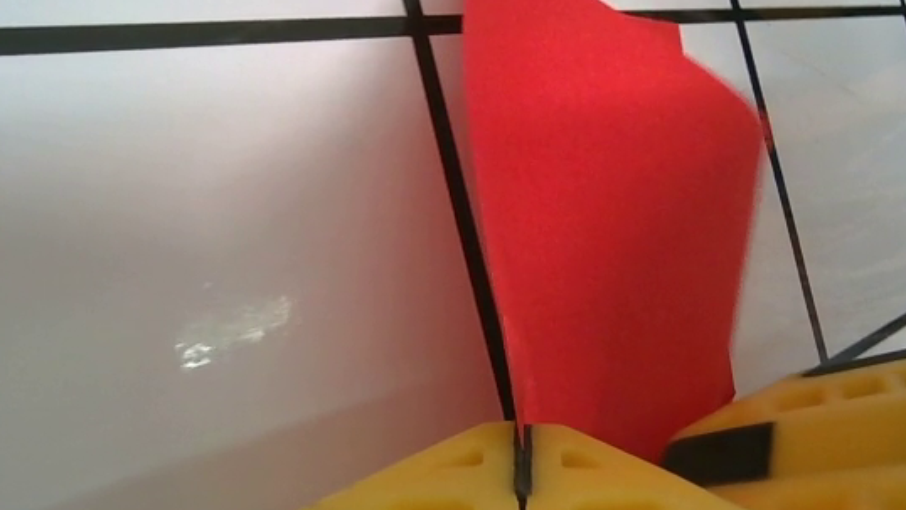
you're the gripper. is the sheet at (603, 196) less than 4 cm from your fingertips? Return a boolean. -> False
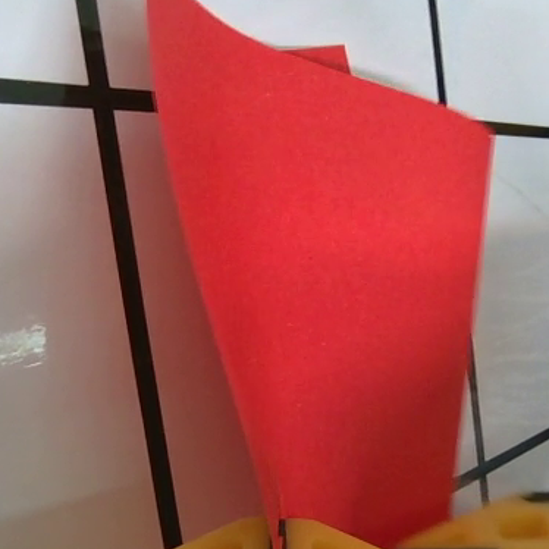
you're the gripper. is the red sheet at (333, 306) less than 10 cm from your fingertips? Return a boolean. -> True
